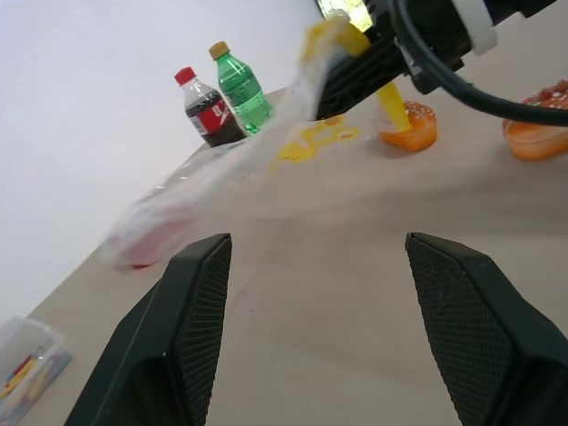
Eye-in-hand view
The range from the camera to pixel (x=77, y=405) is 5.5 centimeters.
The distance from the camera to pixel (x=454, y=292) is 7.6 centimeters.
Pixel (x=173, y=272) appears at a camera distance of 7.4 centimeters.
